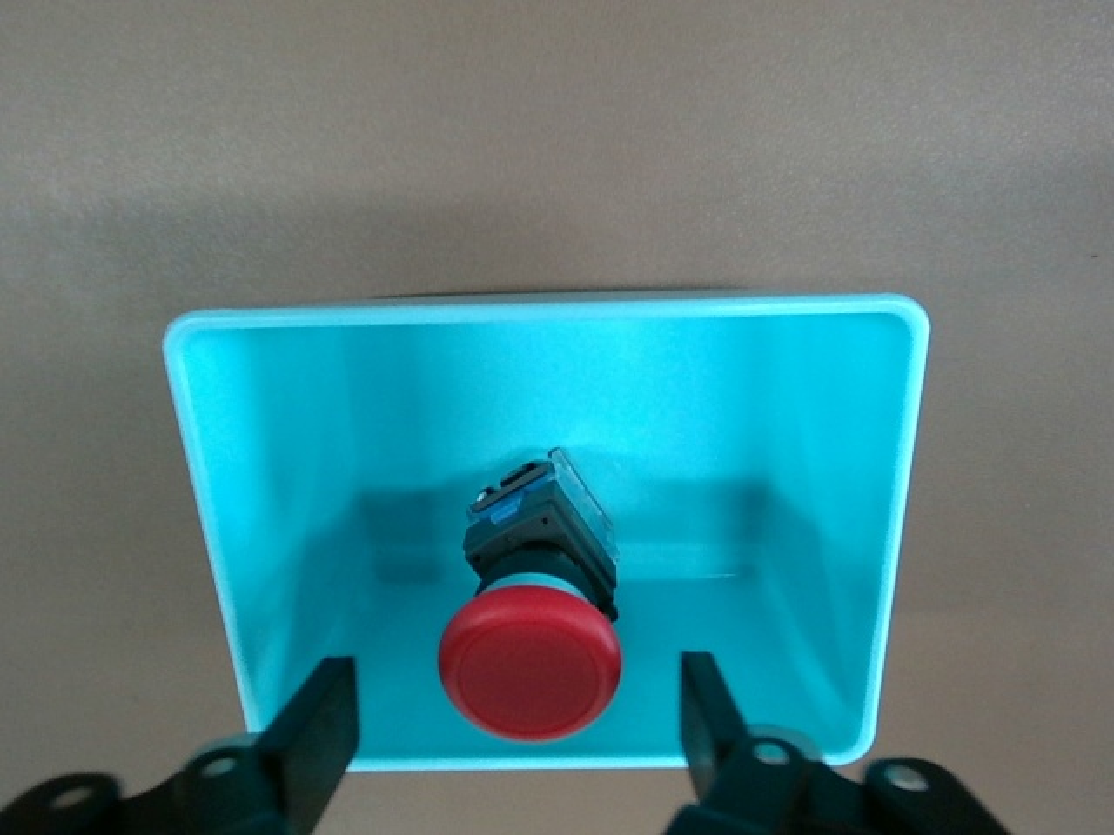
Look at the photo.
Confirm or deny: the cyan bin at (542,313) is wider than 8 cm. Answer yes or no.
yes
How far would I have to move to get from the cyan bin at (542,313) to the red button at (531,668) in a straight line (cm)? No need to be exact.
7
